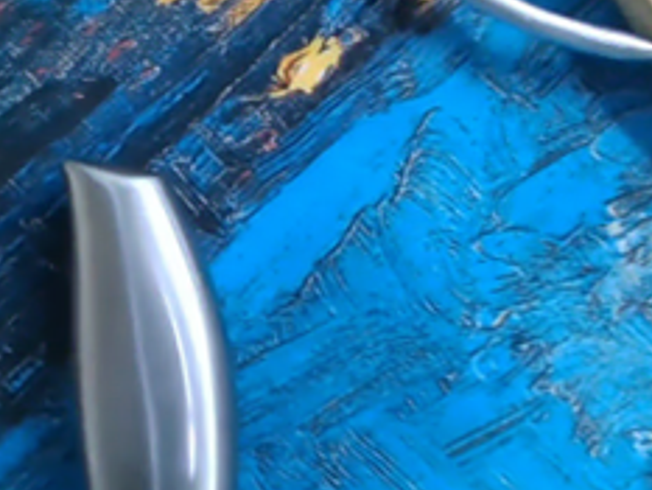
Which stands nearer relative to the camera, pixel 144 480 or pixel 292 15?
pixel 144 480

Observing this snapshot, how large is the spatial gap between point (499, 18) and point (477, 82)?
0.01 m

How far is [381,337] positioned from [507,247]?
0.03 meters

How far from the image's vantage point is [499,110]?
0.909 ft

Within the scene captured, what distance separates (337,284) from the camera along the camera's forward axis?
0.890ft

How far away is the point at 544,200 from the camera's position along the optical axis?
277 millimetres

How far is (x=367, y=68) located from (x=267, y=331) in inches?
2.37

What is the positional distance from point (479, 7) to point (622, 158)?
46 millimetres

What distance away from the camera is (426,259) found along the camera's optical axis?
27.4cm

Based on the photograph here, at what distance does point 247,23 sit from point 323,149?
0.03 m

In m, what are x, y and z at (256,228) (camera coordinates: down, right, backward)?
(-0.004, -0.015, -0.270)

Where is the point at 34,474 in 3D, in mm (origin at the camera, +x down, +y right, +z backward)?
(49, -61, -262)

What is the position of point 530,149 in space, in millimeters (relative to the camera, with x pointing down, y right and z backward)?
(-20, 43, -277)

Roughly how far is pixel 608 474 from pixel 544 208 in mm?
58

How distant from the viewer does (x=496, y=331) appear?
0.28m

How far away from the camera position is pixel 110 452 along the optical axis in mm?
208

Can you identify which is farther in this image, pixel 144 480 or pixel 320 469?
pixel 320 469

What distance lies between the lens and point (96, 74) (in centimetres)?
26.7

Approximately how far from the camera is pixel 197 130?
10.61 inches

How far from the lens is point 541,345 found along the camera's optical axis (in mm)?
275
